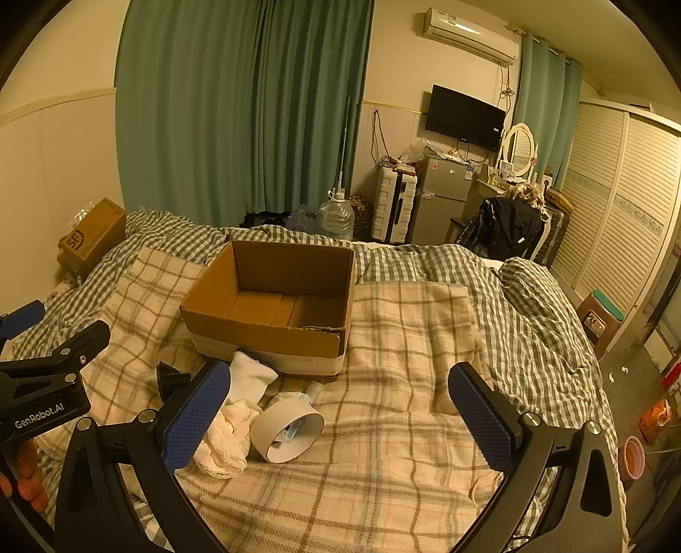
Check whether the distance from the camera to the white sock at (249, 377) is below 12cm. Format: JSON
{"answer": false}
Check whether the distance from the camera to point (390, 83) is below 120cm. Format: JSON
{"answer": false}
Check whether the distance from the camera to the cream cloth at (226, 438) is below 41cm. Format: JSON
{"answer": true}
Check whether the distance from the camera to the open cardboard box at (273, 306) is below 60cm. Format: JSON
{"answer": true}
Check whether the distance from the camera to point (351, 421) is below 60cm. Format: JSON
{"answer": true}
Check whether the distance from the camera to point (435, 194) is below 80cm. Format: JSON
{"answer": false}
